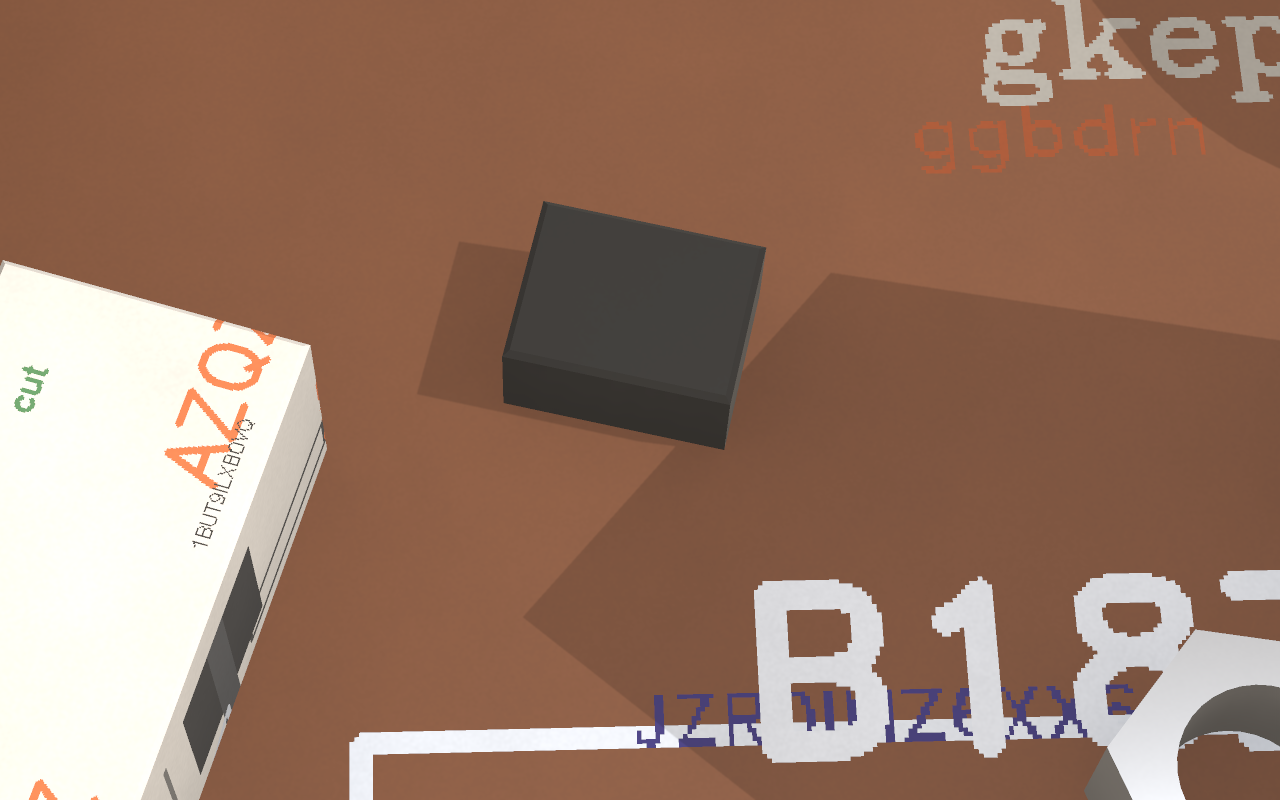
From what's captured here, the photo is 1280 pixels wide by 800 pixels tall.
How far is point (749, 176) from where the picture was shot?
0.483 meters

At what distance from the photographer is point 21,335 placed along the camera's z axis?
1.398 ft

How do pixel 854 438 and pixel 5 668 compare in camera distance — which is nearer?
pixel 5 668

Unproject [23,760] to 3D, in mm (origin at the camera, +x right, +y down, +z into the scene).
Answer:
(-81, 47, 401)

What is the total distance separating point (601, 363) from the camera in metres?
0.448

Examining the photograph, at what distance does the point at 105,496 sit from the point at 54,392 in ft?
0.057

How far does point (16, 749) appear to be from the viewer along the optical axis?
0.401 meters

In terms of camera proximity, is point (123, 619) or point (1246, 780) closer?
point (123, 619)

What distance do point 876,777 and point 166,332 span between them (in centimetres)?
12.0

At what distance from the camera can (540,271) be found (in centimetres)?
45.4

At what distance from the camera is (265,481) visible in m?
0.423

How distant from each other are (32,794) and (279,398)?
0.211 feet

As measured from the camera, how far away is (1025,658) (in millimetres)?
451

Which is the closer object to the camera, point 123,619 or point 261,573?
point 123,619

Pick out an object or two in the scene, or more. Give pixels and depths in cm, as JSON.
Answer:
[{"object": "block", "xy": [632, 325], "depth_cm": 45.1}]

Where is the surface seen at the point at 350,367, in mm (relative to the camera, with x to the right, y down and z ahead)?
(-44, -5, 467)

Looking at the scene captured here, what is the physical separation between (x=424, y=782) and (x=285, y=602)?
35 millimetres

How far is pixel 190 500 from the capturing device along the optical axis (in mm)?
417
